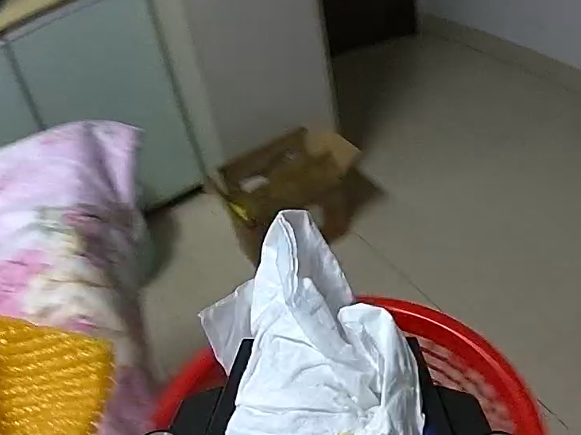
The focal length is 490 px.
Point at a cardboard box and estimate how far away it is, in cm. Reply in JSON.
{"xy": [304, 167], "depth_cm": 113.2}
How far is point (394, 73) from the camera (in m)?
2.00
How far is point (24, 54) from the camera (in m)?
0.97
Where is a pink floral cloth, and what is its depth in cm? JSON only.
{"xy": [31, 232], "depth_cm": 35.8}
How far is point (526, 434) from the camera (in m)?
0.22
